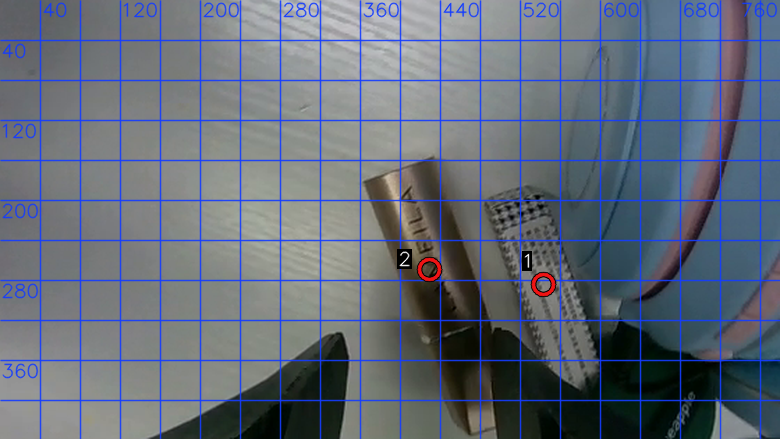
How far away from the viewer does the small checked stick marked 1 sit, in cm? 16.2 centimetres
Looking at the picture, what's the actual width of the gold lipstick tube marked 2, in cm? 2.0 centimetres
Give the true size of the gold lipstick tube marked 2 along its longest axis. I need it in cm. 8.4 centimetres
